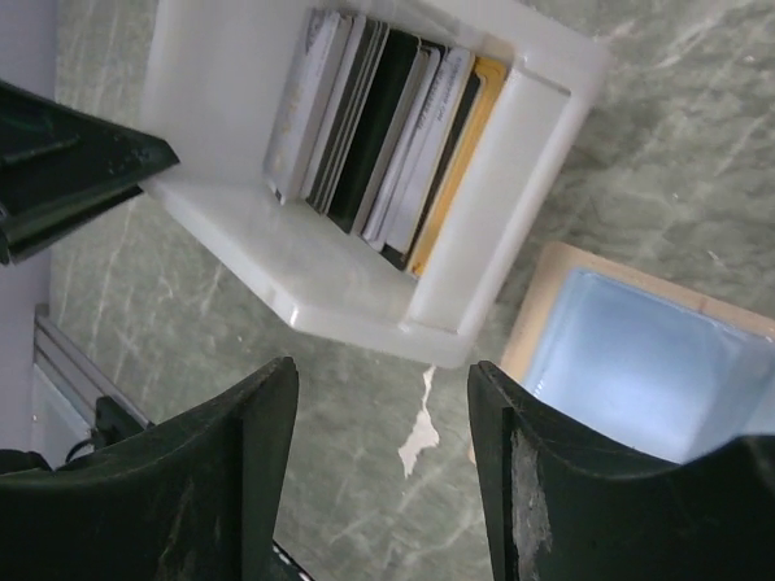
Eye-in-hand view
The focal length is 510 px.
* **claw tip to the tray near (365, 305) distance:** 0.04 metres
* **the light blue card near (651, 358) horizontal side vs hand:** right
